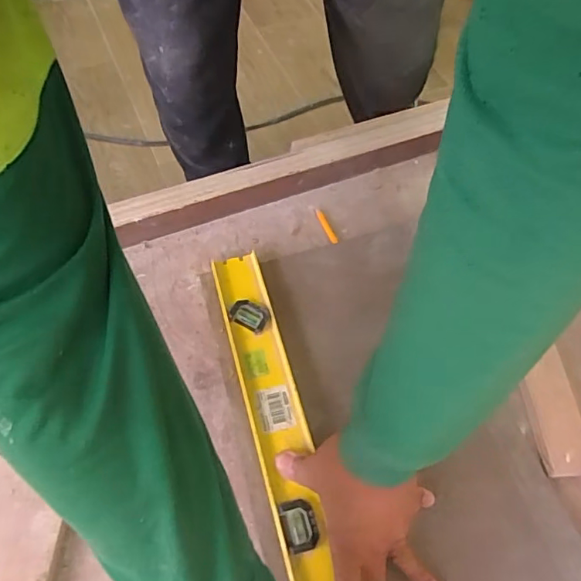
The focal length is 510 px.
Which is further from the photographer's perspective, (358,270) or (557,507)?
(358,270)

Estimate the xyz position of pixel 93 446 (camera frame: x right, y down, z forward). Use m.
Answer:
(-0.093, 0.073, 0.240)

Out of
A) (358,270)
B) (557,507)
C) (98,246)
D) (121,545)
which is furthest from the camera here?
(358,270)

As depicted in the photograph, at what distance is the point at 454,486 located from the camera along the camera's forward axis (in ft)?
1.636

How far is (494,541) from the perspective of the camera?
0.474 metres

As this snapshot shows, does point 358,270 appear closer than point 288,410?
No

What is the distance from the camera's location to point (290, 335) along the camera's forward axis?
1.877 feet

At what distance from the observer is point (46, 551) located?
17.21 inches

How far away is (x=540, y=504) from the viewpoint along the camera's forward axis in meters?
0.485

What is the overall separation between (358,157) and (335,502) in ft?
1.459

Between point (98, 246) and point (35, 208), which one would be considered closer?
point (35, 208)

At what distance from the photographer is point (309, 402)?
0.531 meters

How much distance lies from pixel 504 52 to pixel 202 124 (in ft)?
1.887

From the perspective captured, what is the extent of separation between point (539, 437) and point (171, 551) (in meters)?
0.401

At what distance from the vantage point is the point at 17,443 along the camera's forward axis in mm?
232

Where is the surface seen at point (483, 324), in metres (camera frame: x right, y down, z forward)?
(0.087, 0.016, 0.231)

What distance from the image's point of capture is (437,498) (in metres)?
0.492

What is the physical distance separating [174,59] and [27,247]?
1.473 ft

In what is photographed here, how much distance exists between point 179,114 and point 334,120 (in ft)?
2.245

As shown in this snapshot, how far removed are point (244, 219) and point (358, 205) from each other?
15.3cm

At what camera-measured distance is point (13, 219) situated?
0.203 metres

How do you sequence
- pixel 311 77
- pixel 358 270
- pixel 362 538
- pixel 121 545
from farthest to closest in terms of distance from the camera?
pixel 311 77
pixel 358 270
pixel 362 538
pixel 121 545

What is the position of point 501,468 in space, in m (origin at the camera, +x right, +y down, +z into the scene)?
(0.208, 0.176, 0.504)
